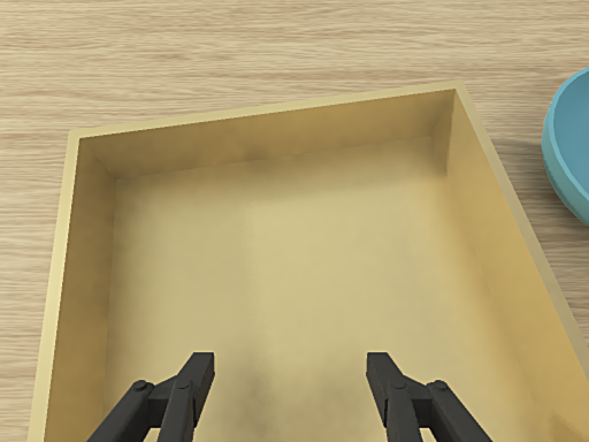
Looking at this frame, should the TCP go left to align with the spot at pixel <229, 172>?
yep
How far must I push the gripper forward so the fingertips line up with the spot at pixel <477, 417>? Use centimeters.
around 2.7 centimeters
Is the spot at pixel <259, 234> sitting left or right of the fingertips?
left
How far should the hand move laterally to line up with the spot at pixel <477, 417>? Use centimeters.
right 9.8 centimeters
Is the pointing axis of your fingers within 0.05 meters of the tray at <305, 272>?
yep
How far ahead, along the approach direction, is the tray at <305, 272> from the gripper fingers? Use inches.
around 2.9 inches
